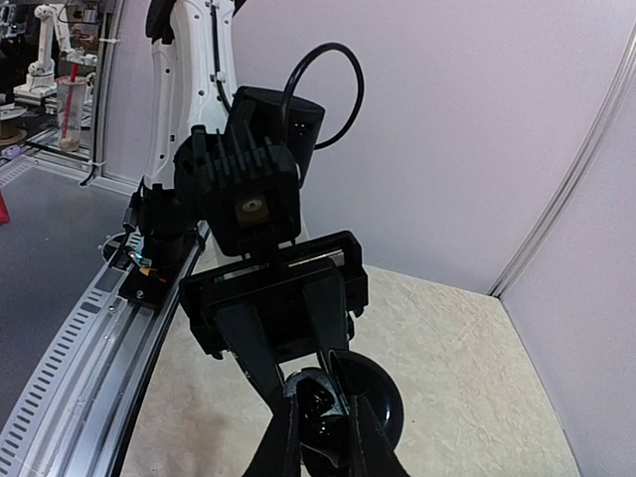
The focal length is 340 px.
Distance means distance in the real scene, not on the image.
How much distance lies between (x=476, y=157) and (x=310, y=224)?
380 mm

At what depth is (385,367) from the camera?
0.489m

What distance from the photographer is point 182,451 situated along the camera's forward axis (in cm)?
29.0

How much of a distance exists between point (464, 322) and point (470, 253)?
0.636ft

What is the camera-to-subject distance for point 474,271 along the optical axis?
79.8cm

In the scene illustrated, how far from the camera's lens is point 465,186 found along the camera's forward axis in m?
0.675

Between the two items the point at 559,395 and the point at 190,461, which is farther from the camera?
the point at 559,395

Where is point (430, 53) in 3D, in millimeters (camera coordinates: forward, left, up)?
(532, -202, 335)

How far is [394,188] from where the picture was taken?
26.76 inches

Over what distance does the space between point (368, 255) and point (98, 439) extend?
0.637 meters

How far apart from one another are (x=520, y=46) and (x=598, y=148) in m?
0.303

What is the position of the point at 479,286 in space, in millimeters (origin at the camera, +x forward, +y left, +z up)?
(828, -425, -131)

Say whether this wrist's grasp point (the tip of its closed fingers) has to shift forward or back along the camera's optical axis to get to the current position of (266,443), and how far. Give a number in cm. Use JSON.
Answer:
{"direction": "back", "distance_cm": 2.6}

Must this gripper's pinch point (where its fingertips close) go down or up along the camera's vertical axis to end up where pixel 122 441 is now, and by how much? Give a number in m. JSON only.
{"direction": "down", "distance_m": 0.163}

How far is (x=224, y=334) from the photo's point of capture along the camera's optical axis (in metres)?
0.147

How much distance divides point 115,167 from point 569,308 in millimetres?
1023

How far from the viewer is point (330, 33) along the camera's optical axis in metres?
0.517

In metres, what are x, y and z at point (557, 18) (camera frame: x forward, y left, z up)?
(0.464, -0.480, 0.441)

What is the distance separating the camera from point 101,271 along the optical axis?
1.451ft

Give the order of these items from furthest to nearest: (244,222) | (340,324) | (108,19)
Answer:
(108,19) → (340,324) → (244,222)

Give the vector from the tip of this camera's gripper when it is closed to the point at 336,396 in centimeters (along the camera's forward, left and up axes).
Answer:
(0.5, -0.4, 0.3)

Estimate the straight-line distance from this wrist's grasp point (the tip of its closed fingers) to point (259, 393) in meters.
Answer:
0.056

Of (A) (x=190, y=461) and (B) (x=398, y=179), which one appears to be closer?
(A) (x=190, y=461)

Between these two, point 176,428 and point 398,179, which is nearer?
point 176,428

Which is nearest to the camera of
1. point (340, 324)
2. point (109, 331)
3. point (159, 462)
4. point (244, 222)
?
point (244, 222)

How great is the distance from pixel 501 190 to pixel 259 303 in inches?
27.06

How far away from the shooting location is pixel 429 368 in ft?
1.680
